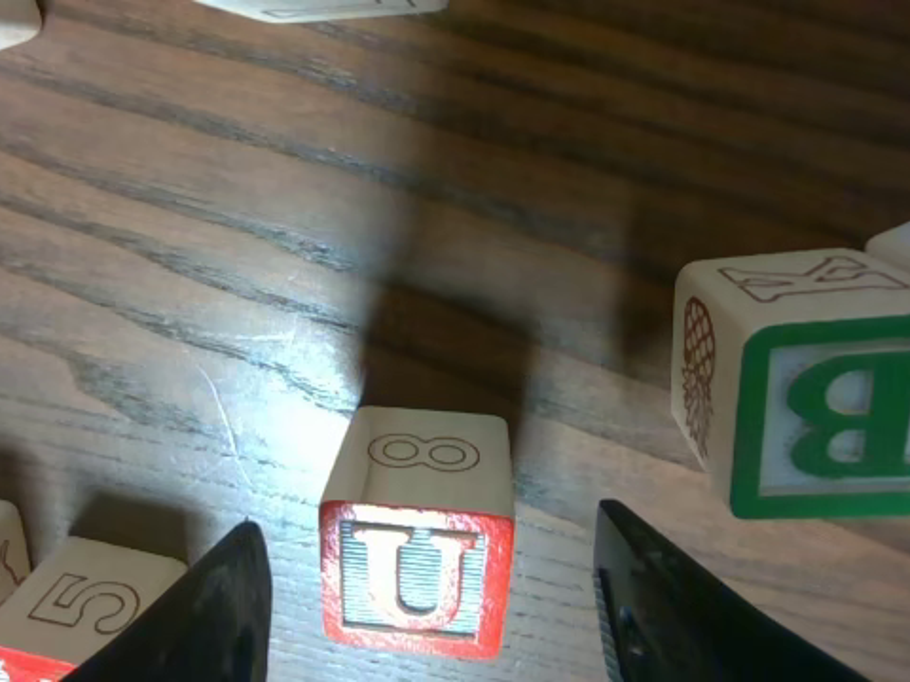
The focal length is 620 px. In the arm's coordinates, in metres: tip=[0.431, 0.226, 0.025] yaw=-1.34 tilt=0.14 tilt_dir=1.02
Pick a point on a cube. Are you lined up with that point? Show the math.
Cube: pixel (833, 357)
Spot straight below the gripper: (412, 559)
Gap right in the picture ≈ 0.054 m
Gap up in the picture ≈ 0.037 m
Picture right, in the arm's axes = (cos(yaw), sin(yaw)) = (cos(-1.34), sin(-1.34)) = (0.229, -0.973)
Picture up, in the arm's axes = (-sin(yaw), cos(yaw)) = (0.973, 0.229)
Move = gap right * picture right + gap up * picture up = 0.054 * (0.229, -0.973) + 0.037 * (0.973, 0.229) = (0.048, -0.044) m
Target = tip + move = (0.431, 0.226) + (0.048, -0.044) = (0.479, 0.182) m
Distance to move = sqrt(0.048^2 + (-0.044)^2) = 0.065 m
Lined up (within 0.02 m)? 0.065 >= 0.02, so no
